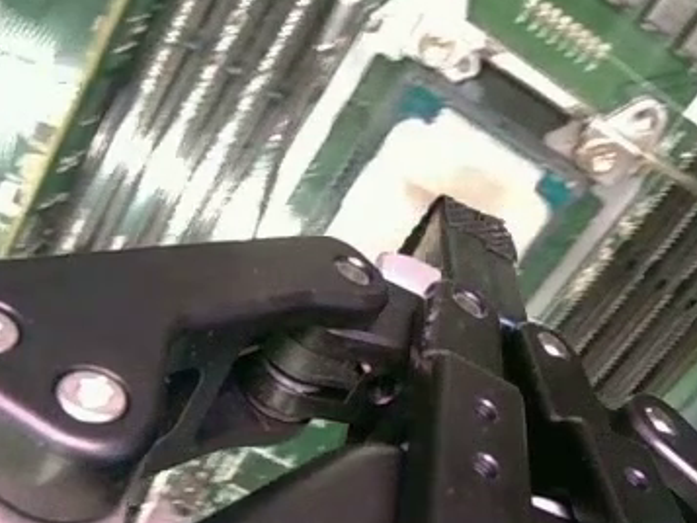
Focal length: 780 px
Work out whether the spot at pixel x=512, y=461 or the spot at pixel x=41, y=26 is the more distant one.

spot at pixel x=41, y=26

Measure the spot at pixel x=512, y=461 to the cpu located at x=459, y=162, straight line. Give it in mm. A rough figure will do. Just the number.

102

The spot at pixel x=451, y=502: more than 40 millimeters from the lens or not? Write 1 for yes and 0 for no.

1

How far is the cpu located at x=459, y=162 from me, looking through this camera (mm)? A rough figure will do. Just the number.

178

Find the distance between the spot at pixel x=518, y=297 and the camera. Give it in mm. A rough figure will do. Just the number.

145

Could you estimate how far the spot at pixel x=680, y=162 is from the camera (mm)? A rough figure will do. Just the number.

183

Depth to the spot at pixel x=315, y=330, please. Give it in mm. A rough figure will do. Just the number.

108

